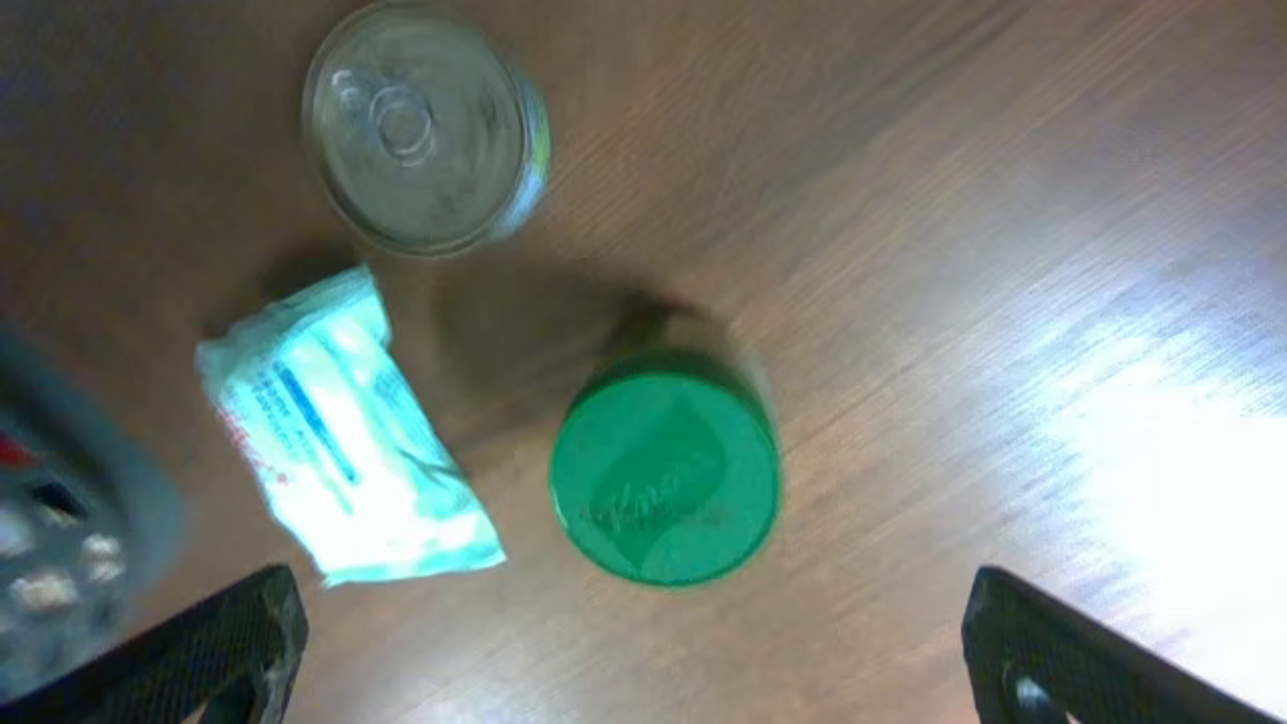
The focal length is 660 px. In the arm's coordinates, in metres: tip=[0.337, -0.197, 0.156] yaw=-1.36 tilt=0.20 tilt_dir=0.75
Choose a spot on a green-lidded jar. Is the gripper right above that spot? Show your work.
Green-lidded jar: pixel (668, 465)
Where the gripper would land: (671, 413)
Error right in the image ≈ 0.000 m
Error up in the image ≈ -0.015 m
Image right, in the arm's axes = (cos(yaw), sin(yaw)) = (cos(-1.36), sin(-1.36)) = (0.209, -0.978)
Image up, in the arm's axes = (-sin(yaw), cos(yaw)) = (0.978, 0.209)
Move = error right × image right + error up × image up = 0.000 × (0.209, -0.978) + (-0.015) × (0.978, 0.209) = (-0.015, -0.003) m
New position = tip + move = (0.337, -0.197) + (-0.015, -0.003) = (0.322, -0.200) m
Distance to move = √((-0.015)² + (-0.003)²) = 0.015 m
Lined up (within 0.02 m)? 0.015 < 0.02, so yes
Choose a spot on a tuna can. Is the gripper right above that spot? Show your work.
Tuna can: pixel (427, 129)
Where the gripper would land: (671, 413)
Error right in the image ≈ -0.084 m
Error up in the image ≈ 0.076 m
Image right, in the arm's axes = (cos(yaw), sin(yaw)) = (cos(-1.36), sin(-1.36)) = (0.209, -0.978)
Image up, in the arm's axes = (-sin(yaw), cos(yaw)) = (0.978, 0.209)
Move = error right × image right + error up × image up = -0.084 × (0.209, -0.978) + 0.076 × (0.978, 0.209) = (0.057, 0.098) m
New position = tip + move = (0.337, -0.197) + (0.057, 0.098) = (0.394, -0.099) m
Distance to move = √(0.057² + 0.098²) = 0.113 m
Lined up (within 0.02 m)? 0.113 ≥ 0.02, so no
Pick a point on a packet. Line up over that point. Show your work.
Packet: pixel (369, 493)
Where the gripper would land: (671, 413)
Error right in the image ≈ -0.113 m
Error up in the image ≈ -0.052 m
Image right, in the arm's axes = (cos(yaw), sin(yaw)) = (cos(-1.36), sin(-1.36)) = (0.209, -0.978)
Image up, in the arm's axes = (-sin(yaw), cos(yaw)) = (0.978, 0.209)
Move = error right × image right + error up × image up = -0.113 × (0.209, -0.978) + (-0.052) × (0.978, 0.209) = (-0.074, 0.100) m
New position = tip + move = (0.337, -0.197) + (-0.074, 0.100) = (0.263, -0.097) m
Distance to move = √((-0.074)² + 0.100²) = 0.124 m
Lined up before the move (within 0.02 m)? 0.124 ≥ 0.02, so no
